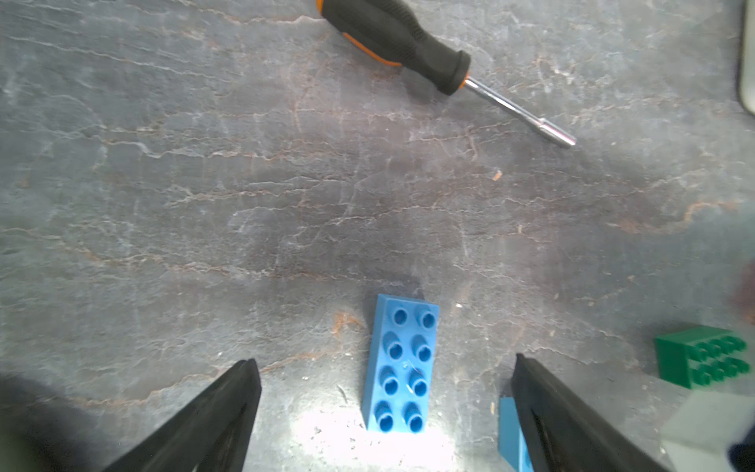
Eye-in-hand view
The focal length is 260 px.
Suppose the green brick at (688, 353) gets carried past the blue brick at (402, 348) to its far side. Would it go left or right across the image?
left

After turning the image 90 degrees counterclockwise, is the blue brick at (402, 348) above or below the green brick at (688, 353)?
below

